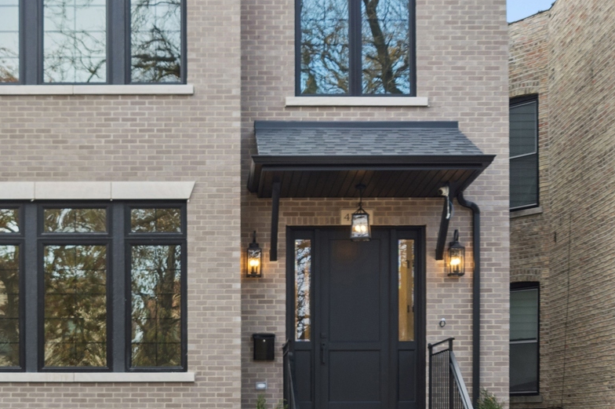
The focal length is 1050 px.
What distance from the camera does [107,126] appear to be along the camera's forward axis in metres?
11.4

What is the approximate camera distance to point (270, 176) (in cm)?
1102

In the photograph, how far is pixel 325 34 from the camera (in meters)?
12.3

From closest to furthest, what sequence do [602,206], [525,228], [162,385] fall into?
1. [162,385]
2. [602,206]
3. [525,228]

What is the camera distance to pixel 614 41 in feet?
45.0

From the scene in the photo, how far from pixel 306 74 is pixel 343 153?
168 cm

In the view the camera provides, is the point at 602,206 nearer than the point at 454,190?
No

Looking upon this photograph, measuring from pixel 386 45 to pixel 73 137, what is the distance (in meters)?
3.78

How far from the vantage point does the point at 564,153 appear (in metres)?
15.7

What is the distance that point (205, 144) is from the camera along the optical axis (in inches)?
454

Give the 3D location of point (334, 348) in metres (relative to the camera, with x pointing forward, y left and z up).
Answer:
(12.17, -0.30, -1.64)

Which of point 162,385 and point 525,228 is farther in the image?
point 525,228

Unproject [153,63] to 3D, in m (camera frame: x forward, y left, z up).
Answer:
(11.62, 1.73, 1.58)

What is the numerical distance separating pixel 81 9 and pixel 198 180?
2.35 m

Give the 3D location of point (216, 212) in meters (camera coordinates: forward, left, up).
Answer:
(11.48, 1.01, -0.09)

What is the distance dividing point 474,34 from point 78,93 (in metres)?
4.61

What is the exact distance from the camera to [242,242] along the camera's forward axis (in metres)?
12.1

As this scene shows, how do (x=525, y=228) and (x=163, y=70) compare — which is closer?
(x=163, y=70)

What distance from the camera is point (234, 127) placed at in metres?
11.6

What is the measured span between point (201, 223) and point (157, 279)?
31.1 inches

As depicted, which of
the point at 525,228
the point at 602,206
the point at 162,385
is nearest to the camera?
the point at 162,385

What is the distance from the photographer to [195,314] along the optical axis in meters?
11.4

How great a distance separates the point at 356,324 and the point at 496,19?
153 inches
